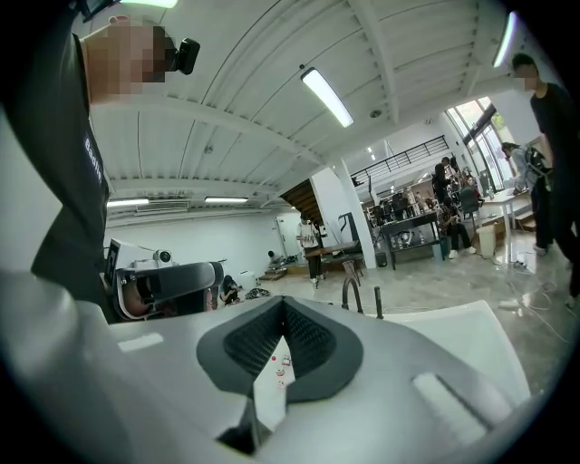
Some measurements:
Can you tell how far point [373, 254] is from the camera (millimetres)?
2672
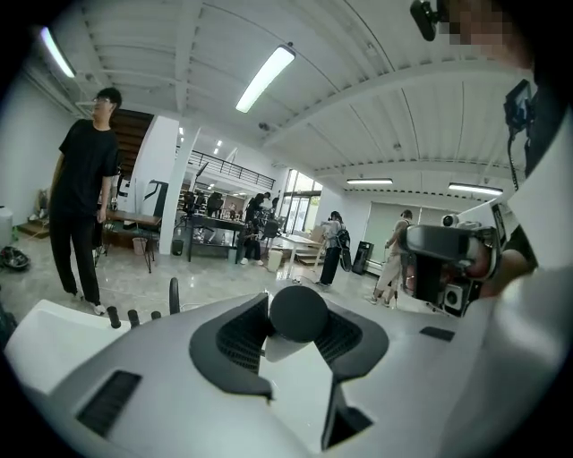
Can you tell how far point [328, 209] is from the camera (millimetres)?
5694
